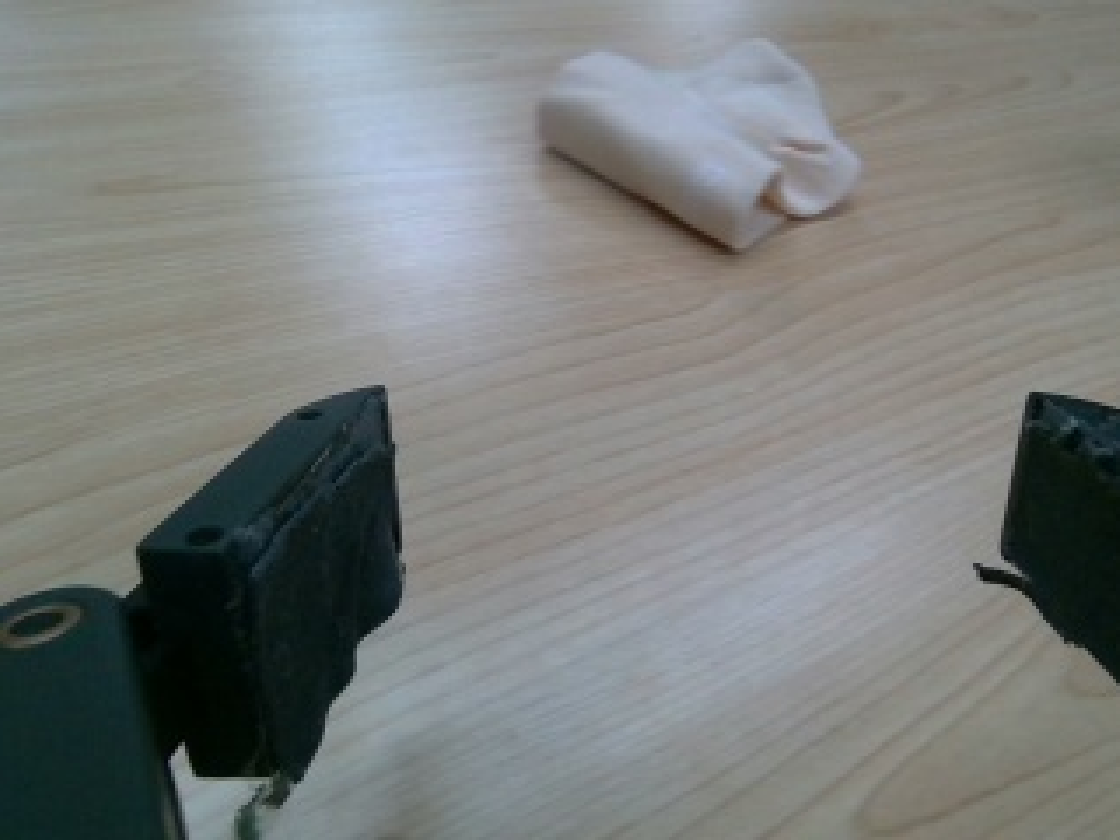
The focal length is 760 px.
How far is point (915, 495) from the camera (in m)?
0.185
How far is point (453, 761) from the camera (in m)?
0.130
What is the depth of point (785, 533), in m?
0.171
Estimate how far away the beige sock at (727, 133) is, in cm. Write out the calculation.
True size ~ 9.5 cm
Edges: (591, 57), (841, 197)
Size in the image = sqrt((841 - 591)**2 + (197 - 57)**2) = 287 px
Depth = focal length * true size / size in the image = 760 * 9.5 / 287 = 25.2 cm
